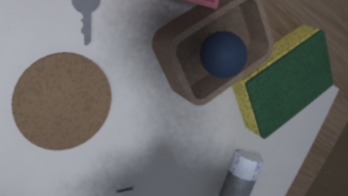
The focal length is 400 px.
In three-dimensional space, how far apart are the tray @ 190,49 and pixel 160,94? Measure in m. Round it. 0.05
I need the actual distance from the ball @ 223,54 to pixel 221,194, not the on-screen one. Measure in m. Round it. 0.18
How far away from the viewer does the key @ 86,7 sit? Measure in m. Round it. 0.30
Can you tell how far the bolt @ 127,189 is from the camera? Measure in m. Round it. 0.38
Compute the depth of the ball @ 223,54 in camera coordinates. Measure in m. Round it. 0.33
